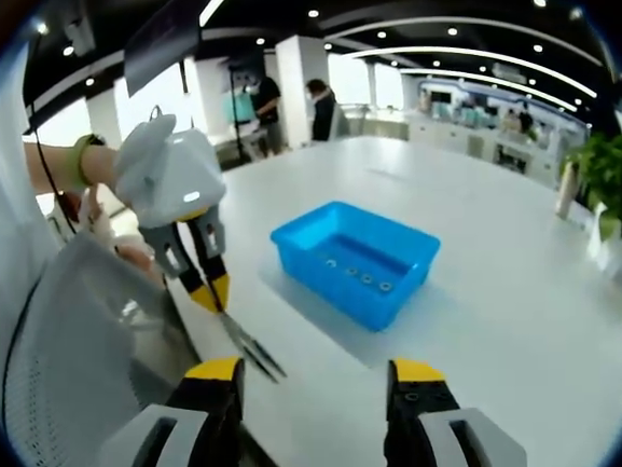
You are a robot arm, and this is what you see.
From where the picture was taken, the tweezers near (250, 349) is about 19.8 centimeters away.
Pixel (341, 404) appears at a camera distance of 14.6 centimeters.
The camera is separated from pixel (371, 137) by 113.4 centimeters.
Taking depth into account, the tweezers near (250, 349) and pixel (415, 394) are 17.5 centimeters apart.
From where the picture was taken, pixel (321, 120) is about 175.3 centimeters away.
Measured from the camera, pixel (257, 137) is 220.9 centimeters away.
